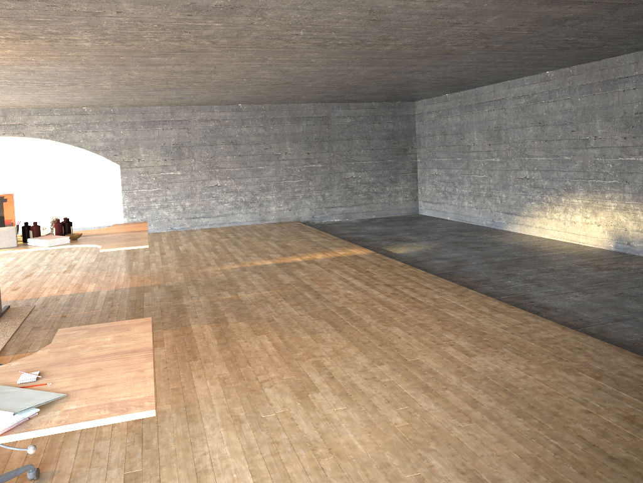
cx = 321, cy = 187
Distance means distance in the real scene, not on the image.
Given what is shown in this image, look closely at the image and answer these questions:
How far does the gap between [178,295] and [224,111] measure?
6.26 meters

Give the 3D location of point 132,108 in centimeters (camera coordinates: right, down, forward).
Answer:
(-373, -156, 1092)

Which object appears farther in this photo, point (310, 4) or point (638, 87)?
point (638, 87)

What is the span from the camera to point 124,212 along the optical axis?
11.0 metres

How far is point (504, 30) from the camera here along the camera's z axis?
5.31 metres

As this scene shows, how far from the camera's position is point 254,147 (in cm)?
1168

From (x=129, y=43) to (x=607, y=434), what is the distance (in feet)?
15.4

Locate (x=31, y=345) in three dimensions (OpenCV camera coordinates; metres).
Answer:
(-2.32, 1.26, 4.44)

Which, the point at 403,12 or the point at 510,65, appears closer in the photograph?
the point at 403,12

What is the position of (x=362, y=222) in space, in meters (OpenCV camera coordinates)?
(0.88, 0.74, 11.87)

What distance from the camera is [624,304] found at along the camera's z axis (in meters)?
5.08

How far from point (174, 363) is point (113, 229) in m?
2.30

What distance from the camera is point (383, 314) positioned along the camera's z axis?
15.9 feet

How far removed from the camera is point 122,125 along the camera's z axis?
428 inches

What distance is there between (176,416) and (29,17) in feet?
9.87

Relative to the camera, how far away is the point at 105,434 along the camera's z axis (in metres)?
2.92

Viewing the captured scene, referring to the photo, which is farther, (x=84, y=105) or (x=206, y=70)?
(x=84, y=105)

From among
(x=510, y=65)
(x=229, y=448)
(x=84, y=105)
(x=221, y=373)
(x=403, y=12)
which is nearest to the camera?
(x=229, y=448)

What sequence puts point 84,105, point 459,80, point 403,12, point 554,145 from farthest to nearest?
point 84,105, point 459,80, point 554,145, point 403,12

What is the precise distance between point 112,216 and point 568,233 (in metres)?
8.45

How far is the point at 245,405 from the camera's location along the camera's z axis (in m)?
3.18

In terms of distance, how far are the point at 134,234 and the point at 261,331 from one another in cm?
169

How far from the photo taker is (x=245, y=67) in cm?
679
